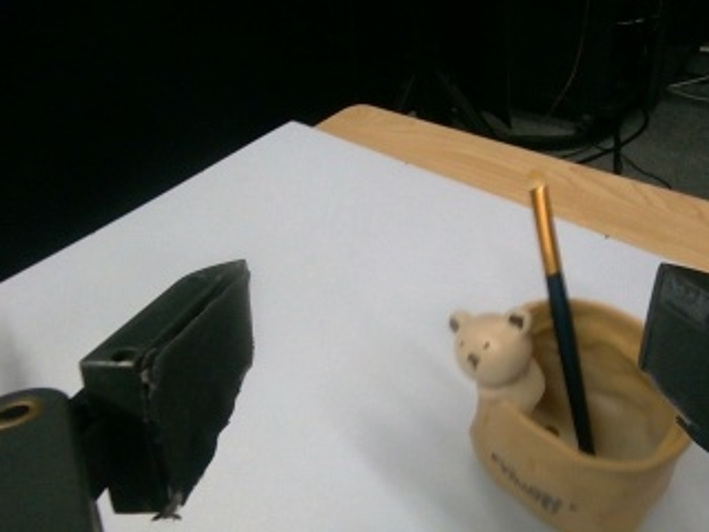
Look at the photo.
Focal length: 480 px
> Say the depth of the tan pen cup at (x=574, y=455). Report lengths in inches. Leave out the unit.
5.9
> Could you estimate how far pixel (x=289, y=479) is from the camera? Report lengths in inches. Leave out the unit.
9.9
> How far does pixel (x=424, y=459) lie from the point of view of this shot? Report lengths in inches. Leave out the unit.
9.4
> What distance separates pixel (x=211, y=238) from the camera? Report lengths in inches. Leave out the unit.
17.4
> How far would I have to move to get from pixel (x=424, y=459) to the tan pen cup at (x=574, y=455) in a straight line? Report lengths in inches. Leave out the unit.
4.1
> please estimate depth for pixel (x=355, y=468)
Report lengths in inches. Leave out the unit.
9.7
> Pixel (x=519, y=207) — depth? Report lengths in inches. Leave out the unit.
14.4
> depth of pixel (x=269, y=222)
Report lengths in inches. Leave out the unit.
17.3
